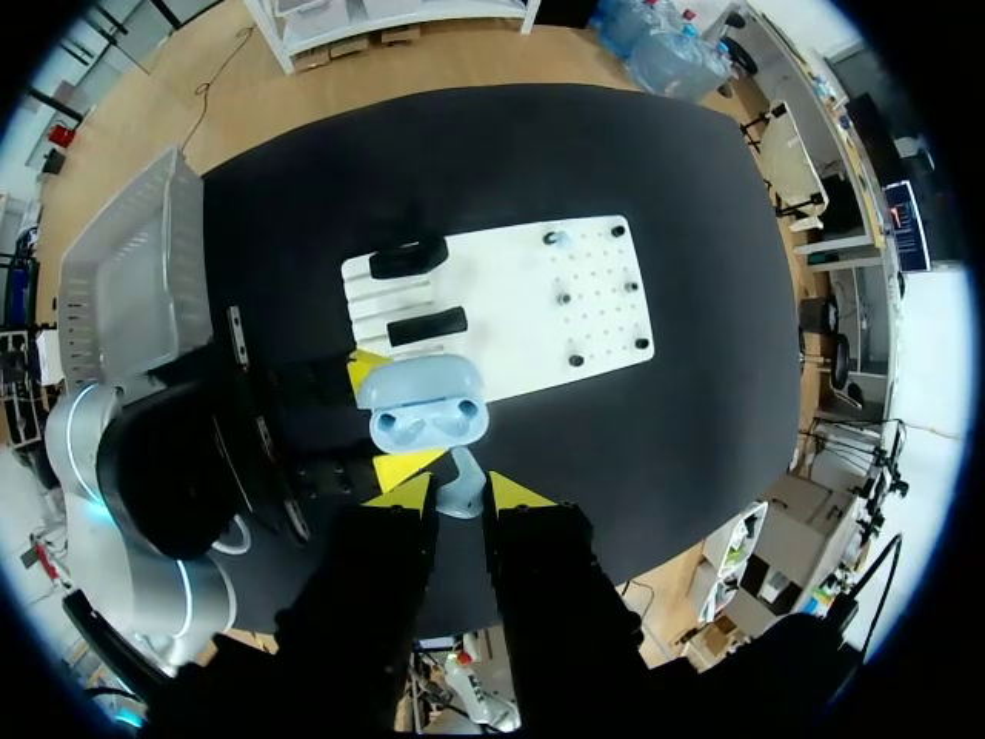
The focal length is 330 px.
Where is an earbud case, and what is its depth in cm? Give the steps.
Position in the image: (424, 404)
Edge pixels: (370, 413), (484, 395)
Span in pixels = √((484 - 370)² + (413 - 395)²) = 115 px
Real span ≈ 4.4 cm
Distance = focal length · real span / span in pixels = 330 · 4.4 / 115 = 12.6 cm
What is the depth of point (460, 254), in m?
0.288
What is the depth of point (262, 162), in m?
0.263
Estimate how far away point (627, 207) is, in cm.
30.7
